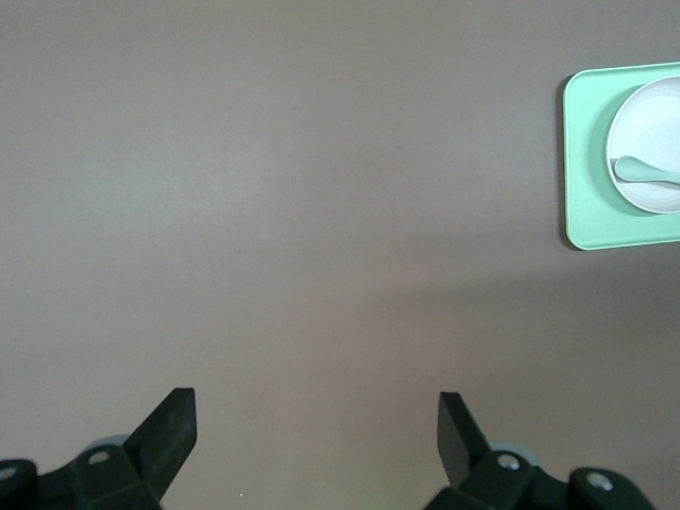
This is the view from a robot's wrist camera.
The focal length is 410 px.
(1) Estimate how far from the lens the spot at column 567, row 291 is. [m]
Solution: about 0.65 m
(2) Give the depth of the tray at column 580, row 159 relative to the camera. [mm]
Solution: about 621 mm
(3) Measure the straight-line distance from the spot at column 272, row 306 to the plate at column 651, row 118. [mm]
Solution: about 636 mm
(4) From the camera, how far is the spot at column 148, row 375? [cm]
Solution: about 64 cm
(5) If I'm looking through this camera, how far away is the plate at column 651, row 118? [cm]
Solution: about 61 cm
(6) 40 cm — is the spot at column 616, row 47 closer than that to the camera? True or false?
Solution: false
